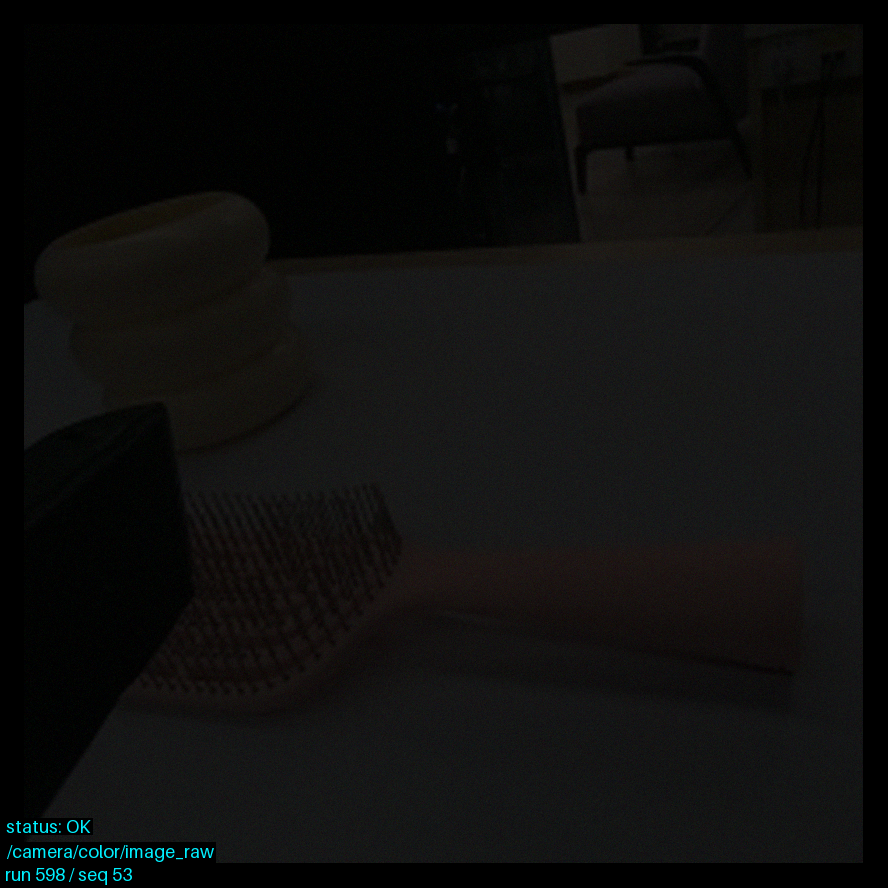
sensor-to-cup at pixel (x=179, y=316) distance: 12.7 inches
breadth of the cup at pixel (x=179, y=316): 3.8 inches
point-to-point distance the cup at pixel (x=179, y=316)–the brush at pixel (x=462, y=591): 7.9 inches
